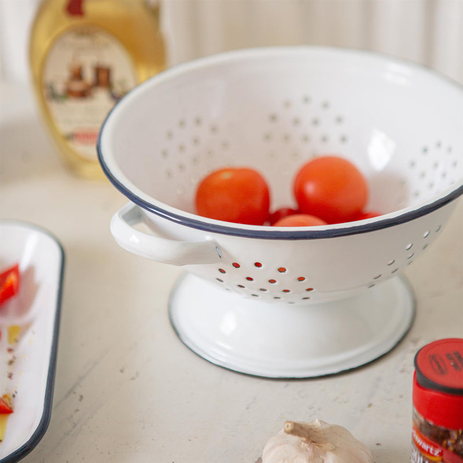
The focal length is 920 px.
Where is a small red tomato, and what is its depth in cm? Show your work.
Pixel: (330, 189)
Endpoints: (295, 178), (367, 199)
Size in pixels = sqrt((367 - 295)**2 + (199 - 178)**2) = 75 px
True size ~ 5.0 cm
Distance = focal length * true size / size in pixels = 920 * 5.0 / 75 = 61.3 cm
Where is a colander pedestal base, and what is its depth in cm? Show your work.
Pixel: (290, 329)
Endpoints: (174, 327), (408, 327)
Size in pixels = 408 - 174 = 234 px
True size ~ 14.5 cm
Distance = focal length * true size / size in pixels = 920 * 14.5 / 234 = 57.0 cm
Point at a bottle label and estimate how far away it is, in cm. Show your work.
Pixel: (85, 84)
Endpoints: (74, 151), (94, 26)
Size in pixels = sqrt((94 - 74)**2 + (151 - 26)**2) = 127 px
True size ~ 10.1 cm
Distance = focal length * true size / size in pixels = 920 * 10.1 / 127 = 73.2 cm
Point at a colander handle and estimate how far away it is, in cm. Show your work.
Pixel: (159, 243)
Endpoints: (110, 223), (217, 261)
Size in pixels = sqrt((217 - 110)**2 + (261 - 223)**2) = 114 px
True size ~ 6.1 cm
Distance = focal length * true size / size in pixels = 920 * 6.1 / 114 = 49.2 cm
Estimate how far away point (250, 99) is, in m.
0.678
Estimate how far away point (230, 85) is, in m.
0.667
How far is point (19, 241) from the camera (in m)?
0.657
